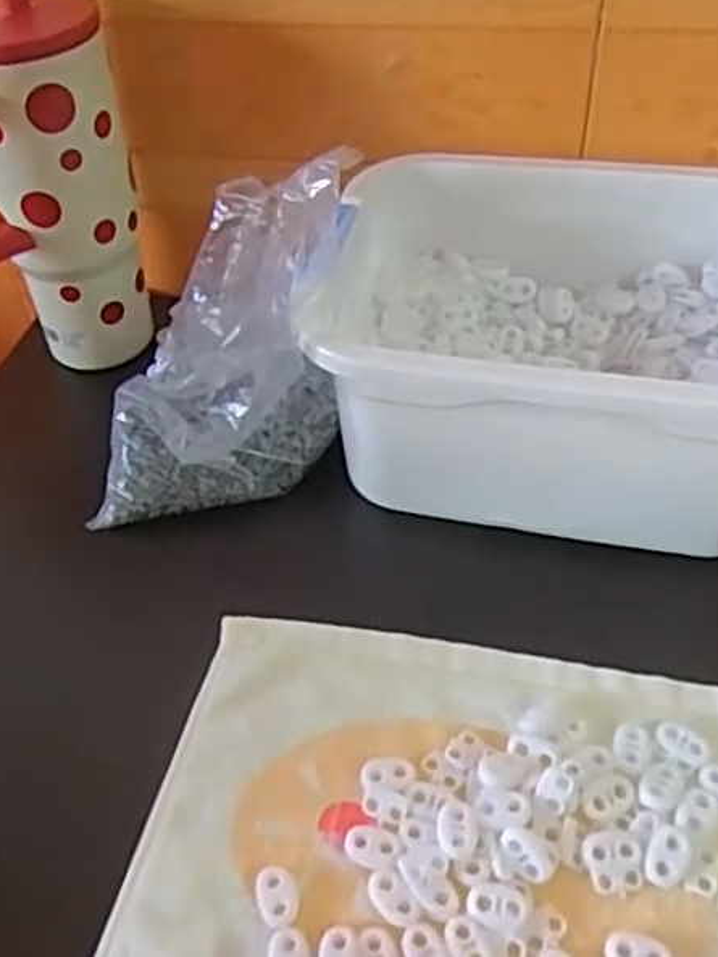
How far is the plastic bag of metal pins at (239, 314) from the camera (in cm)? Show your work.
Endpoints: (358, 153), (88, 527)
True span ≈ 24.3 cm
Span in the image = √((358 - 88)² + (527 - 153)²) = 461 px
Focal length ≈ 950 px
Distance = focal length × true span / span in the image = 950 × 24.3 / 461 = 50.1 cm
